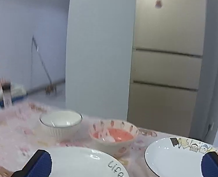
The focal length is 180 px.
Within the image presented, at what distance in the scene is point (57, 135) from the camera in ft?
1.399

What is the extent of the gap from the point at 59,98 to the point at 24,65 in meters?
0.904

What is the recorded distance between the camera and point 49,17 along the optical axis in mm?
3277

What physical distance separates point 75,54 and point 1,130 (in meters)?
1.685

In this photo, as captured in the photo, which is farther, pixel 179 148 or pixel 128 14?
pixel 128 14

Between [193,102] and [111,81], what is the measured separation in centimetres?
98.5

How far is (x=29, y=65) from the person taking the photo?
3.064m

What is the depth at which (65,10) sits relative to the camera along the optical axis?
363.3 cm

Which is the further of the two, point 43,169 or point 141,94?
point 141,94

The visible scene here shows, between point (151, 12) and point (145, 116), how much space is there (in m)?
0.799

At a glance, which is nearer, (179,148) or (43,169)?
(43,169)

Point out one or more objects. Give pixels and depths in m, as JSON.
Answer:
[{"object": "single cartoon-rimmed plate", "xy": [172, 161], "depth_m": 0.380}]

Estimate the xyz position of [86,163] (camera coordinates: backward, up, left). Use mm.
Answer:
(-351, -156, 50)

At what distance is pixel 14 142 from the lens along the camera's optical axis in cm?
42.1

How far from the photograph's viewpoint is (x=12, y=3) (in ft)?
7.847

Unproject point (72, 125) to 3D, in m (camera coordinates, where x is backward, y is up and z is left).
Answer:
(-0.431, -0.090, 0.091)

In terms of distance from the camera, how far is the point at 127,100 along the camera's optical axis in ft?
6.430

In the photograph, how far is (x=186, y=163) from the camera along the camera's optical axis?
37.3 centimetres
